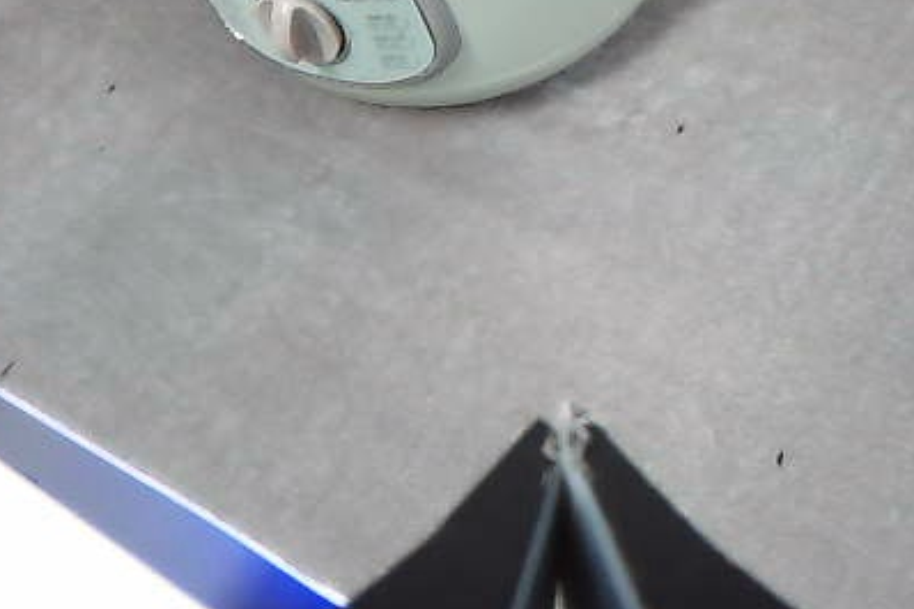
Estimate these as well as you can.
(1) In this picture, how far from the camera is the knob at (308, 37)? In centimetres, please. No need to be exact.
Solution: 44
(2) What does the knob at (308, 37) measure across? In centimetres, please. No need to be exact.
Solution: 4
